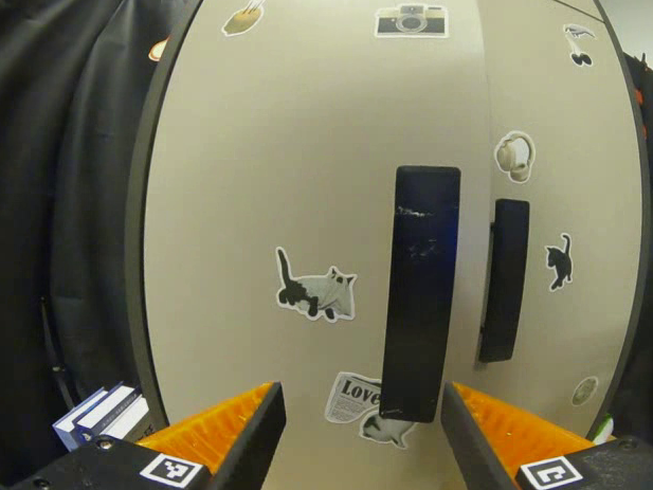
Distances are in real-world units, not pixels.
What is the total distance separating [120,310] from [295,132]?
2.025 feet

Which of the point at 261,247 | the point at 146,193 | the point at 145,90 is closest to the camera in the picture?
the point at 261,247

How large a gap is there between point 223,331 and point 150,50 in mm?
716

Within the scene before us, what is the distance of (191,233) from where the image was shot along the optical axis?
22.7cm

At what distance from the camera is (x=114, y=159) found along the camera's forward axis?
1.885ft

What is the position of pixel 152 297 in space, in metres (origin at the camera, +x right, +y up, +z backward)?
(-0.138, -0.047, -0.239)

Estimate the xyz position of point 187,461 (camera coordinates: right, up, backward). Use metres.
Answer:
(-0.041, -0.068, -0.071)

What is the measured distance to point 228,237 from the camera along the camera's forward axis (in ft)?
0.718

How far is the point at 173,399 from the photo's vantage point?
24.3 cm

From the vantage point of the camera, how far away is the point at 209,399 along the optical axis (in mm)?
233

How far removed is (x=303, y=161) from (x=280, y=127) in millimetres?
32

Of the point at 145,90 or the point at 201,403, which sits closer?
the point at 201,403

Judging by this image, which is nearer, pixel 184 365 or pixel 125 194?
pixel 184 365

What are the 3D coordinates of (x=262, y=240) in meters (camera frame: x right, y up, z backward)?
(-0.040, 0.003, -0.212)

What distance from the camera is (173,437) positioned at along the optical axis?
90mm

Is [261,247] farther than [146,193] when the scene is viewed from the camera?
No

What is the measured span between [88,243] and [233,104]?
0.554m

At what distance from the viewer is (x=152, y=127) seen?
0.236 metres

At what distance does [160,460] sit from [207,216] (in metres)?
0.182

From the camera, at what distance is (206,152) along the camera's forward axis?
8.74 inches

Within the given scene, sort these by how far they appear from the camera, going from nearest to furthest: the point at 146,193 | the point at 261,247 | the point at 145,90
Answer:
the point at 261,247, the point at 146,193, the point at 145,90

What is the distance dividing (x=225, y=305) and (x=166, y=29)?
2.426 feet

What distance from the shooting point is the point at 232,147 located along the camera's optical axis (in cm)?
21.6
